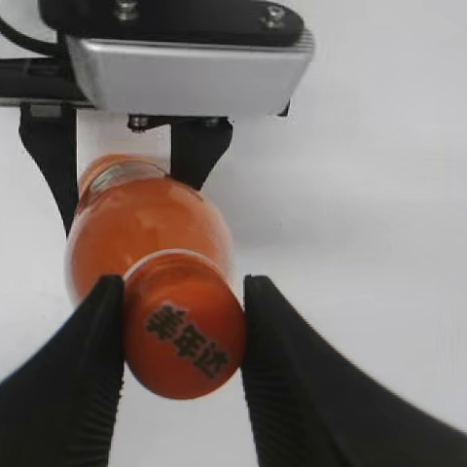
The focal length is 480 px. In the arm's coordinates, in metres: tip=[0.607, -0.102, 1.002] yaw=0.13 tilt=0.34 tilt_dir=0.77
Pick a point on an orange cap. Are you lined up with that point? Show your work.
Orange cap: at (186, 337)
Spot straight below the gripper: (185, 316)
Gap right in the picture ≈ -0.005 m
Gap up in the picture ≈ 0.003 m
Picture right, in the arm's axes = (cos(yaw), sin(yaw)) = (cos(0.13), sin(0.13)) = (0.992, 0.130)
Picture up, in the arm's axes = (-sin(yaw), cos(yaw)) = (-0.130, 0.992)
Move = gap right × picture right + gap up × picture up = -0.005 × (0.992, 0.130) + 0.003 × (-0.130, 0.992) = (-0.005, 0.002) m
New position = tip + move = (0.607, -0.102) + (-0.005, 0.002) = (0.602, -0.100) m
Distance to move = √((-0.005)² + 0.002²) = 0.005 m
Lined up (within 0.02 m)? 0.005 < 0.02, so yes
